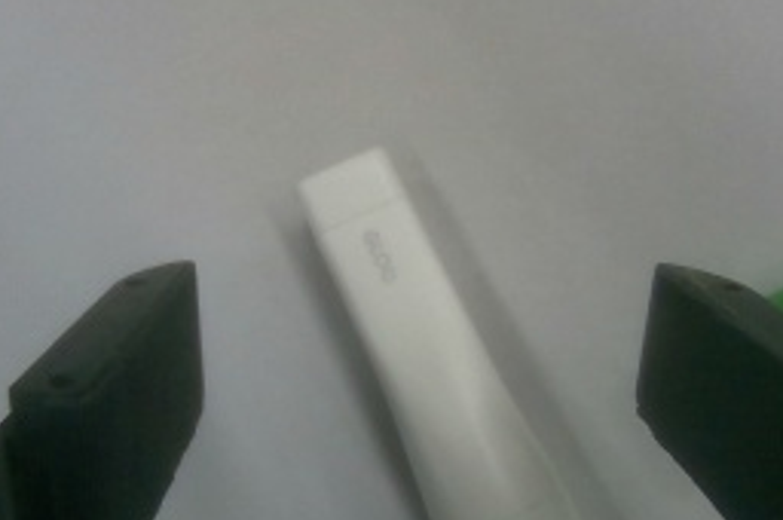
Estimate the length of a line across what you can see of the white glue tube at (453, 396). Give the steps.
Real size ~ 2.0 cm
Opposite edges: (398, 427), (497, 373)
Apparent size = sqrt((497 - 398)**2 + (427 - 373)**2) = 113 px
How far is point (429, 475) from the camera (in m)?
0.114
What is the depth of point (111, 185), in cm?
15.1
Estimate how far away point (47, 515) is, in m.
0.067
